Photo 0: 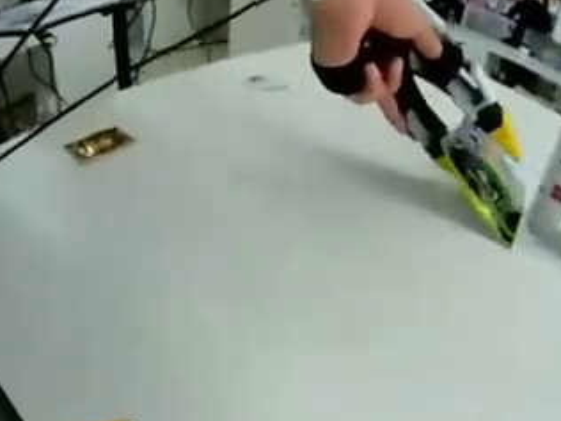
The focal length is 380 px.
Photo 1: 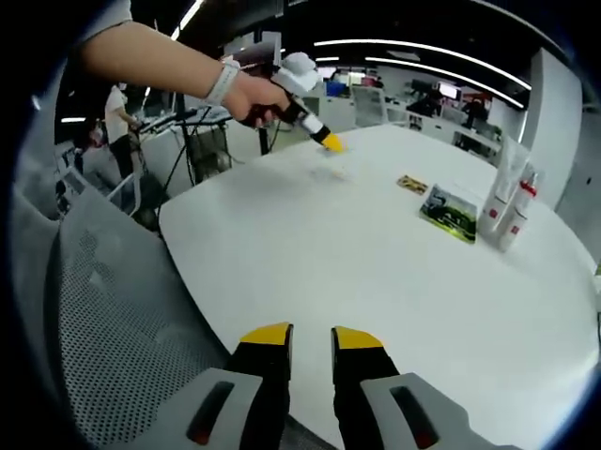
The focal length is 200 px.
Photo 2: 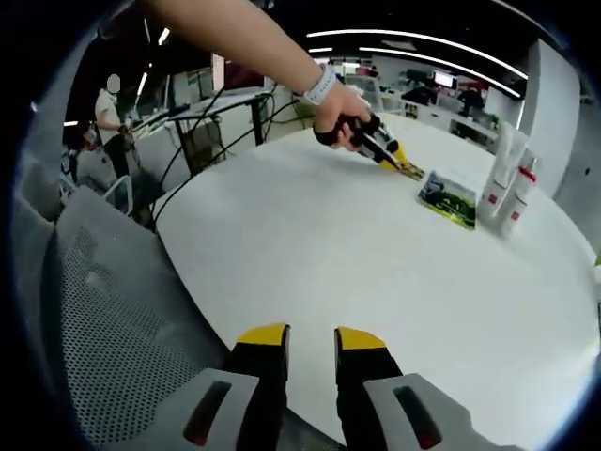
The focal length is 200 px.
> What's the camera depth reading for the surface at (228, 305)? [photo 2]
I'd say 17.6 centimetres.
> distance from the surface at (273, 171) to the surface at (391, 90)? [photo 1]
It comes to 579.8 centimetres.
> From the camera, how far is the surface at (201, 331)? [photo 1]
Close to 16.7 centimetres.
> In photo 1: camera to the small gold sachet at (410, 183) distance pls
38.9 centimetres or so.
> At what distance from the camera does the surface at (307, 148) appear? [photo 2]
About 44.8 centimetres.
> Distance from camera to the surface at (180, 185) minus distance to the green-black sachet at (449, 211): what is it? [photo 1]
The gap is 108.6 centimetres.
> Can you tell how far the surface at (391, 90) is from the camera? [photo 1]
The depth is 410.9 centimetres.
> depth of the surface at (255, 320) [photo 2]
Somewhere near 16.6 centimetres.
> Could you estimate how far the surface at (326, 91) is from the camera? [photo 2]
21.4 centimetres from the camera.
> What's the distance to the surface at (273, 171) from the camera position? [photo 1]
The camera is 41.6 centimetres from the surface at (273, 171).
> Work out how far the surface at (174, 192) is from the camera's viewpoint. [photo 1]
Estimated at 137.4 centimetres.
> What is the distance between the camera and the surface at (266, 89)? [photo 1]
Estimated at 22.2 centimetres.
